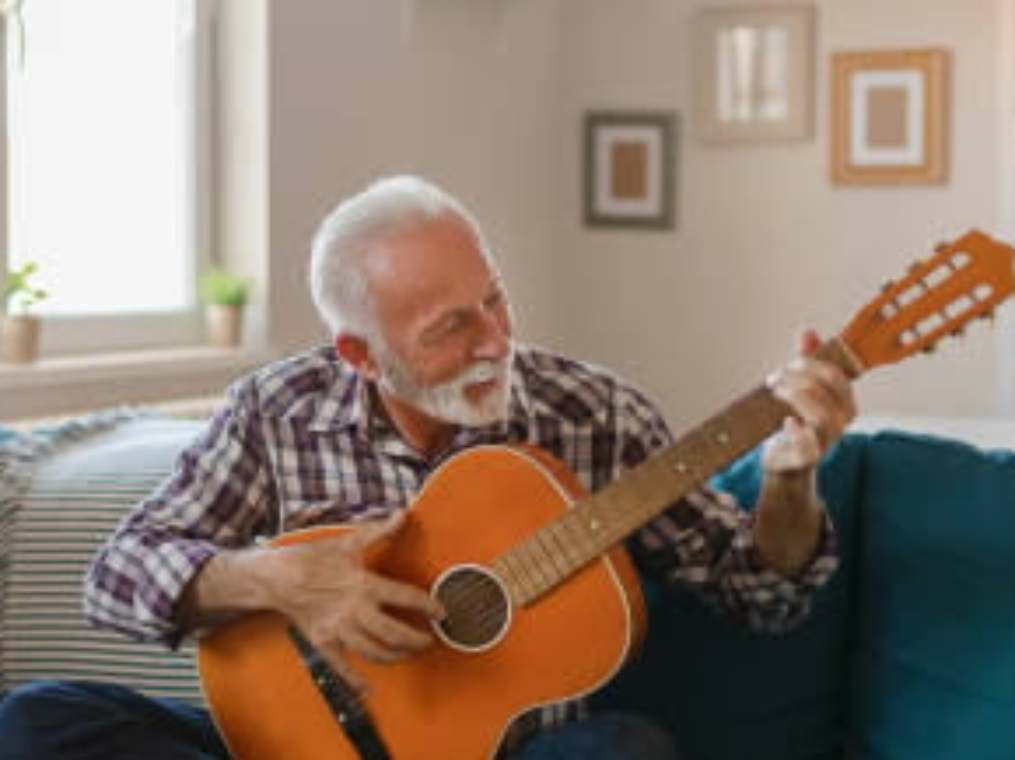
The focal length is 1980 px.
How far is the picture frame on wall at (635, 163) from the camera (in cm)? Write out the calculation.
Endpoints: (630, 109), (630, 229)
Real size ~ 35.1 cm
Size in the image = 229 - 109 = 120 px
Distance = focal length * real size / size in the image = 1980 * 35.1 / 120 = 579.1 cm
